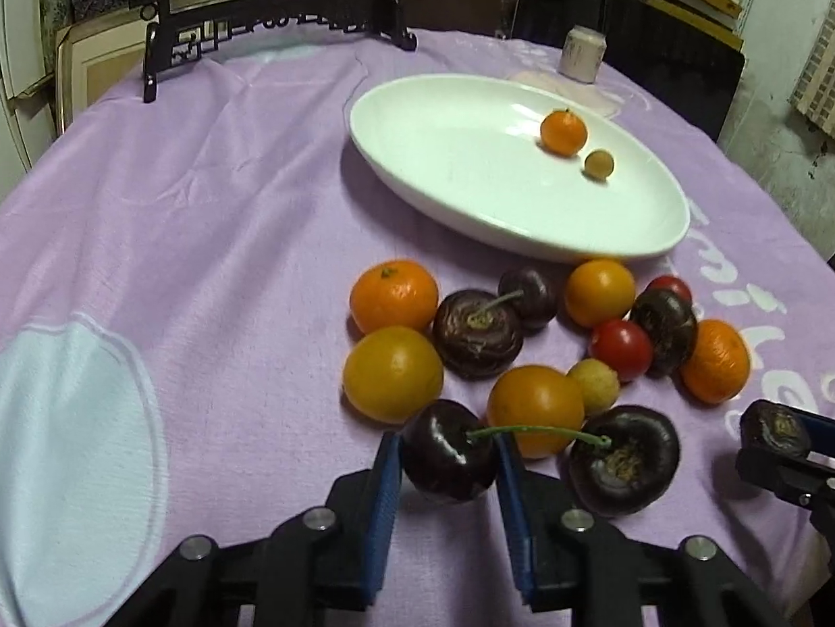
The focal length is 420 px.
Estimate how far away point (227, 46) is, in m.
0.409
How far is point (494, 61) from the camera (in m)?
0.525
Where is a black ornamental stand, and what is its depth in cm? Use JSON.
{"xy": [278, 22], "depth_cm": 42.3}
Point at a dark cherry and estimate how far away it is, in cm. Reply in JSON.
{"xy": [447, 461], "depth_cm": 10.9}
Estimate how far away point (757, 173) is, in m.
1.251
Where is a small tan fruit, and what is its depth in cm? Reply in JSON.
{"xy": [600, 165], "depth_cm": 30.1}
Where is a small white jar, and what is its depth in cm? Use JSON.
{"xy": [583, 53], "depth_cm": 51.1}
